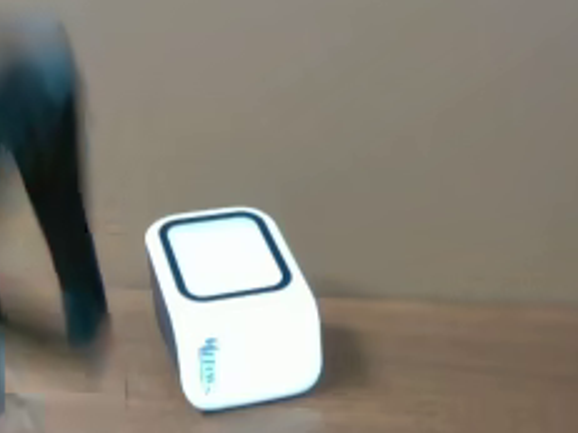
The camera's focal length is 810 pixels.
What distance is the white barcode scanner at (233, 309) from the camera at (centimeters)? Depth: 48.1cm.
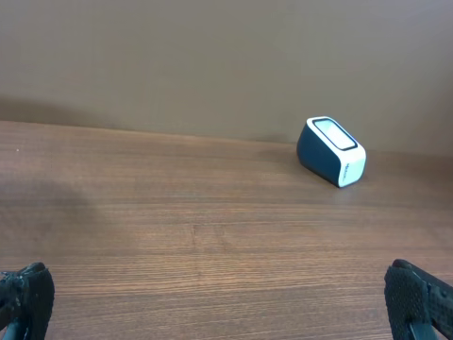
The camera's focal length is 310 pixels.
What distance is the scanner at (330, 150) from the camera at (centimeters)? Depth: 53.3cm.
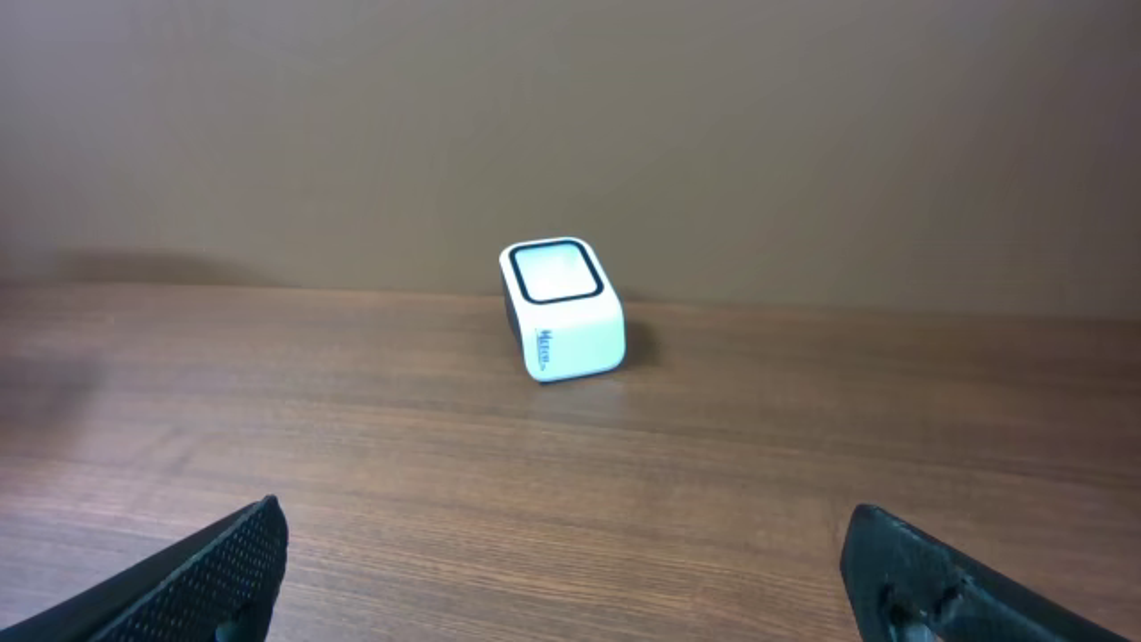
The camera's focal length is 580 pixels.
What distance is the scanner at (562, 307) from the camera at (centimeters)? Depth: 48.4cm.
